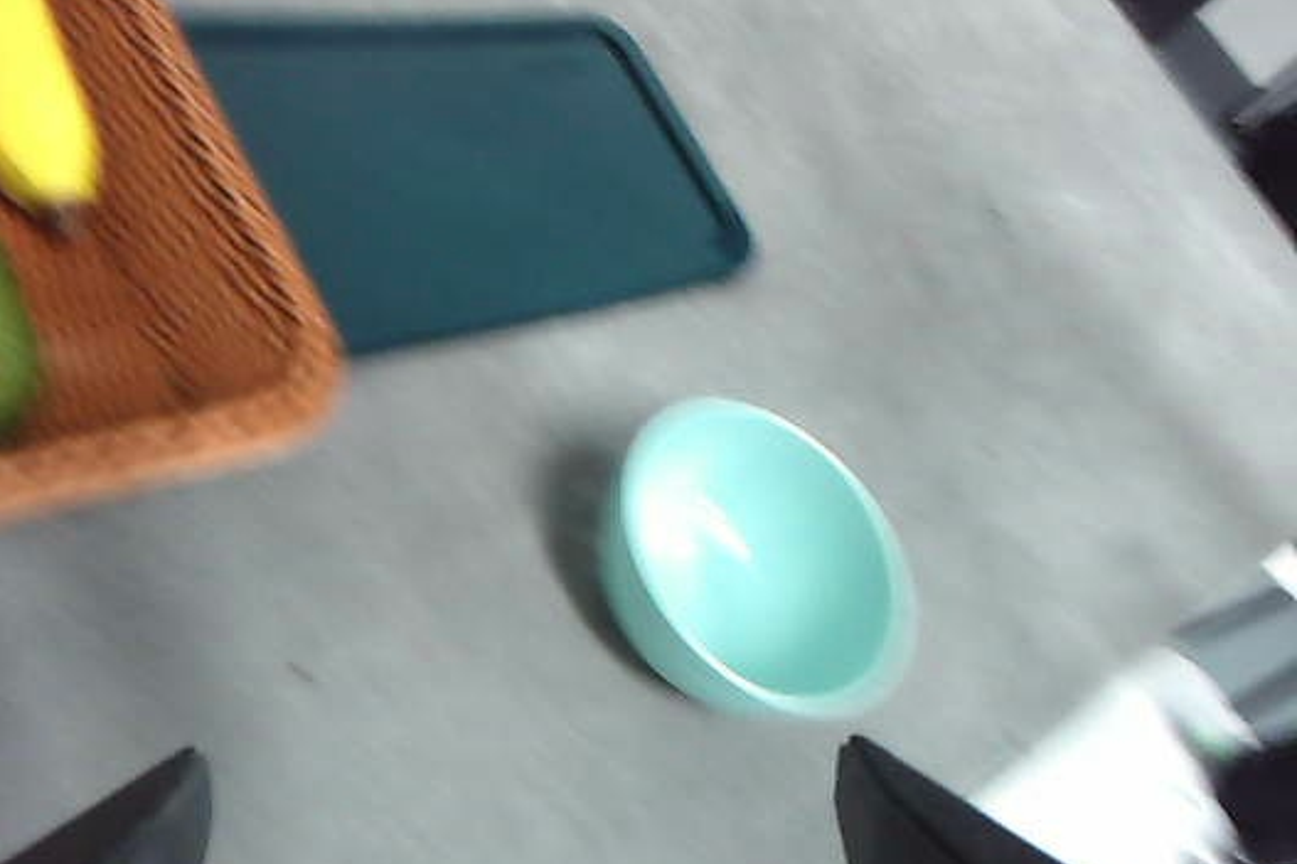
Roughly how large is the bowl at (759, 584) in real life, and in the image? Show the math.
Actual span ≈ 12.3 cm
Opposite edges: (600, 547), (907, 568)
Span in pixels = √((907 − 600)² + (568 − 547)²) = 308 px
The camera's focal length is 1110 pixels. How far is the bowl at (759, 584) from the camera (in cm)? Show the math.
Depth = focal length × actual span / span in pixels = 1110 × 12.3 / 308 = 44.3 cm
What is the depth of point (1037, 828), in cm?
47.8
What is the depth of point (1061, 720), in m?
0.512
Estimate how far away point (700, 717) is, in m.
0.429
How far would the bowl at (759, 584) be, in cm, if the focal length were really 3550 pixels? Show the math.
Depth = focal length × actual span / span in pixels = 3550 × 12.3 / 308 = 141.8 cm
